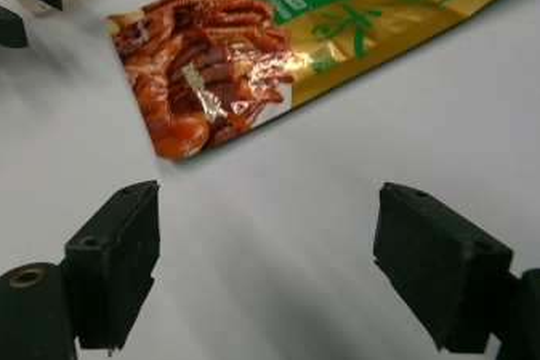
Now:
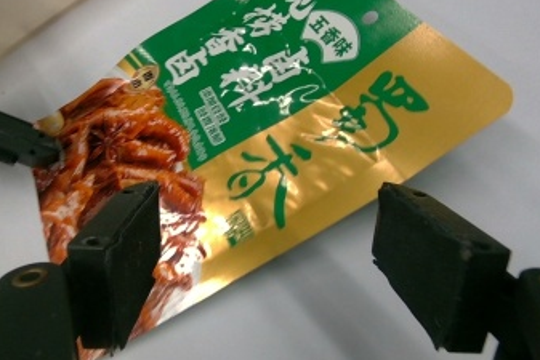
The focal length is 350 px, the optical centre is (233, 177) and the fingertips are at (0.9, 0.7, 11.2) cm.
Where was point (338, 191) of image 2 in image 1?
[409, 32]
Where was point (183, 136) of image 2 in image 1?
[267, 6]
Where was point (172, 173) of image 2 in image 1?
[260, 27]
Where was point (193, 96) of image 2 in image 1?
out of view
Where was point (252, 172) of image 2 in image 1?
[332, 24]
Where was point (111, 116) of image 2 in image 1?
out of view
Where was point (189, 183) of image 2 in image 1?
[277, 33]
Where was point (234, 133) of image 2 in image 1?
[314, 0]
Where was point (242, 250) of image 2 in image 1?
[327, 75]
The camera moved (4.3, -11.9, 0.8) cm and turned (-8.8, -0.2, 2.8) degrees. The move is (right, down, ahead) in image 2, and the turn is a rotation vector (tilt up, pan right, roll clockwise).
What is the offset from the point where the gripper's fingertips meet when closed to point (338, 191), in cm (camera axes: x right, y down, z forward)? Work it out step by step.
In image 1: (409, 32)
Lens distortion: small
Without the rotation = (409, 32) rotated by (8.8, 0.2, -2.8) degrees = (416, -46)
Disparity in y = -46 - 191 = -237 px
Pixels from centre = -46 - 177 = -223 px
Depth = (focal length * move down - pixels from centre * move ahead) / disparity = (350 * (-11.9) - (-223) * 0.8) / (-237) = (-4165 - (-178.4)) / (-237) = -3986.6 / (-237) = 16.8 cm
Right of the camera = (x - centre x) * depth / focal length = (338 - 233) * 16.8 / 350 = 5.0 cm
Down from the camera = (y - centre y) * depth / focal length = (191 - 177) * 16.8 / 350 = 0.7 cm
From the fingertips = (right, down, depth) - fingertips = (5.0, 0.7, 16.8) - (0.9, 0.7, 11.2) = (4.1, 0.0, 5.6) cm
Is that point where the fingertips would close? no
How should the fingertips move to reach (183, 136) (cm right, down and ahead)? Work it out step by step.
In image 1: (267, 6)
Lens distortion: small
Without the rotation = (267, 6) rotated by (8.8, 0.2, -2.8) degrees = (261, -68)
Disparity in y = -68 - 136 = -204 px
Pixels from centre = -68 - 177 = -245 px
Depth = (focal length * move down - pixels from centre * move ahead) / disparity = (350 * (-11.9) - (-245) * 0.8) / (-204) = (-4165 - (-196)) / (-204) = -3969 / (-204) = 19.5 cm
Right of the camera = (x - centre x) * depth / focal length = (183 - 233) * 19.5 / 350 = -2.8 cm
Down from the camera = (y - centre y) * depth / focal length = (136 - 177) * 19.5 / 350 = -2.3 cm
From the fingertips = (right, down, depth) - fingertips = (-2.8, -2.3, 19.5) - (0.9, 0.7, 11.2) = (-3.7, -3.0, 8.3) cm
Is that point where the fingertips would close? no
